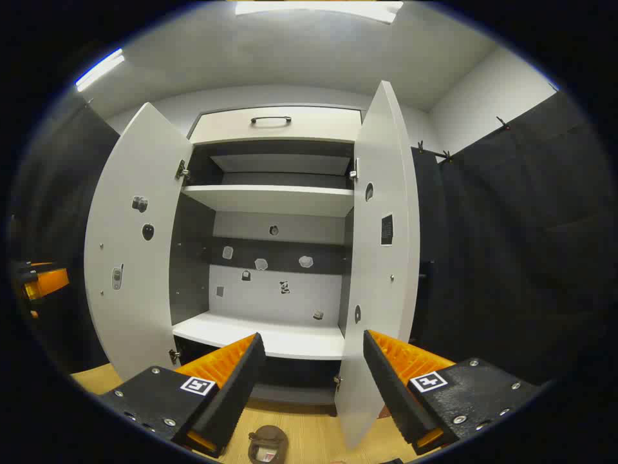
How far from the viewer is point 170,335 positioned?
0.410m

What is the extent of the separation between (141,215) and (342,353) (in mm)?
602

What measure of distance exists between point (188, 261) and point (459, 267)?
119.0 cm

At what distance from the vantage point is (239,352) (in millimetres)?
111

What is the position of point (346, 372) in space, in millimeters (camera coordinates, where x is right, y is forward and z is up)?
(82, 352, -353)

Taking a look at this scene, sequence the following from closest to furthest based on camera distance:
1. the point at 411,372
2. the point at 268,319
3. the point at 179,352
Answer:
the point at 411,372, the point at 179,352, the point at 268,319

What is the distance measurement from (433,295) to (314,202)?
78.1 centimetres

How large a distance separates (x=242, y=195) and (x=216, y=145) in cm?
21.5

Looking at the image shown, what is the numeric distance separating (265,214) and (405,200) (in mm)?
631

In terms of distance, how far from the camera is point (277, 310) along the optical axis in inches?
28.24

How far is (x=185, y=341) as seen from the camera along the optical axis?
1.591 feet

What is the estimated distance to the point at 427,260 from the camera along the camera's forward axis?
0.892 metres

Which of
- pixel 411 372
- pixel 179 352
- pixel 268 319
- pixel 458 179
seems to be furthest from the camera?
pixel 458 179

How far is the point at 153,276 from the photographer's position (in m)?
0.389

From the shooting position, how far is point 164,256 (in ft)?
1.450

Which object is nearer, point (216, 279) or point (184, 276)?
point (184, 276)

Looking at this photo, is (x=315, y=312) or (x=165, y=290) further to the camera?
(x=315, y=312)

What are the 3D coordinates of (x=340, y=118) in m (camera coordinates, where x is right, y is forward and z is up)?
(0.094, 0.535, 0.391)

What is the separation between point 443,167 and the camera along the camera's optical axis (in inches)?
43.61

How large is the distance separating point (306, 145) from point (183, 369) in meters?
0.615

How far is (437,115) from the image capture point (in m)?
1.710

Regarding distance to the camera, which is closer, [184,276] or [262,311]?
[184,276]

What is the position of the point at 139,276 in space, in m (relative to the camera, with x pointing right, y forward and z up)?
(-0.385, 0.337, -0.111)
